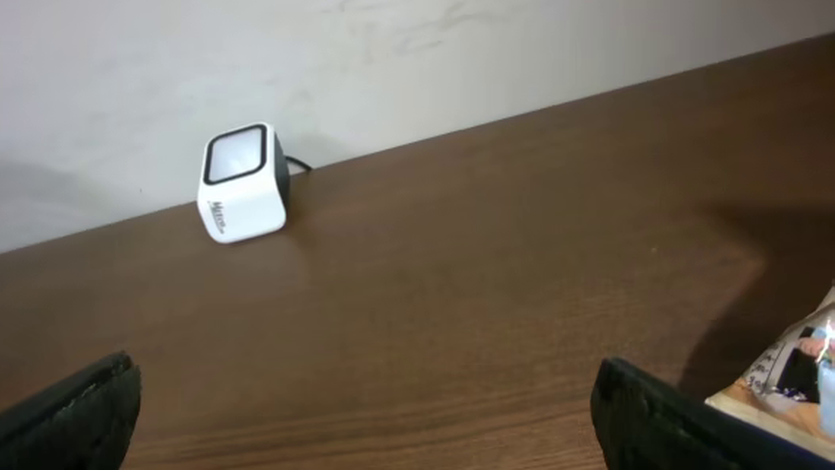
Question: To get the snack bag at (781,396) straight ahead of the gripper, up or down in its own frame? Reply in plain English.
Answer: To aim directly at the snack bag at (781,396), the end effector must shift, in its own frame, down.

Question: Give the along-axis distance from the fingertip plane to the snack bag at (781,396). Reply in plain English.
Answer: Measured along the approach axis, the fingertips are short of the snack bag at (781,396) by 79 millimeters.

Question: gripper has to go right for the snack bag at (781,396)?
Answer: yes

